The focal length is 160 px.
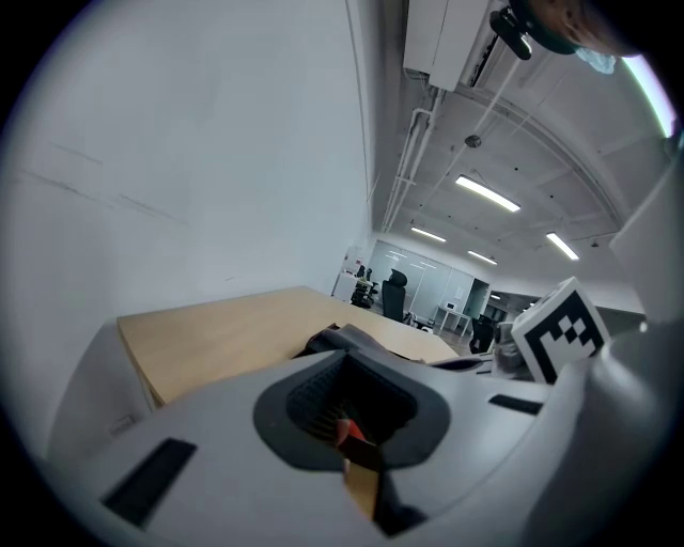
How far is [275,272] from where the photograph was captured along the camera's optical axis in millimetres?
735

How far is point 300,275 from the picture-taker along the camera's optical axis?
3.391ft

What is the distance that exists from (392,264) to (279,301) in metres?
4.014

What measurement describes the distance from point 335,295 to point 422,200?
132.02 inches

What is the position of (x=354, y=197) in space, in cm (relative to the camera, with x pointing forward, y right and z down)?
(158.0, 11.3, -79.7)

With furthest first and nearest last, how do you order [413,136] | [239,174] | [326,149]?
[413,136]
[326,149]
[239,174]

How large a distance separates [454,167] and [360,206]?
2005 mm

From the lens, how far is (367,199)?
2274mm

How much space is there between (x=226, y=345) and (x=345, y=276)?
76.97 inches

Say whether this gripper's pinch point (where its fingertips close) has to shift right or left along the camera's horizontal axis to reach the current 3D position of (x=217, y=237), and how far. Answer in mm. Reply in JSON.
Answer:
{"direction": "left", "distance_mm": 354}

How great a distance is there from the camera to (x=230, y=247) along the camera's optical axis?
42.9cm

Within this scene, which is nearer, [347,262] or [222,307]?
[222,307]

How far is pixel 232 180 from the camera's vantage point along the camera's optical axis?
344 mm

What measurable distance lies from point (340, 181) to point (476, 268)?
5.022 m

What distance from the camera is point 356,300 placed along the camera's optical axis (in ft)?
8.757

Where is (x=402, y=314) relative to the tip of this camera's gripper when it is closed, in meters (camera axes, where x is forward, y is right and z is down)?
(1.576, 0.641, 0.400)

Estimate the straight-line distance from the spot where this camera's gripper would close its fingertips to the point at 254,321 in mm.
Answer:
409

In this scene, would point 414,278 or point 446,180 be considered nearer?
point 446,180

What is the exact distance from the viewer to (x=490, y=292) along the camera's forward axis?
3970 mm

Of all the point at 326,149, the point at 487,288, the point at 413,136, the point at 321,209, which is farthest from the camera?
the point at 487,288

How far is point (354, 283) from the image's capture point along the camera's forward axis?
7.360 ft

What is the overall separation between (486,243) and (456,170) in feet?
9.938

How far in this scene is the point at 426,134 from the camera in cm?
127.3

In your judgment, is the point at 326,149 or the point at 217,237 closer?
the point at 217,237

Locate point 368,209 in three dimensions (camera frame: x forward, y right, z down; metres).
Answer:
(2.693, 0.434, -1.117)

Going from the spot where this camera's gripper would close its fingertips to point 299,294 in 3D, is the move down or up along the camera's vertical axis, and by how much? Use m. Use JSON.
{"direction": "down", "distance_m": 0.059}

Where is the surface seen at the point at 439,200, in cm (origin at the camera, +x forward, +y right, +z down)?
(337.6, 233.6, -178.1)
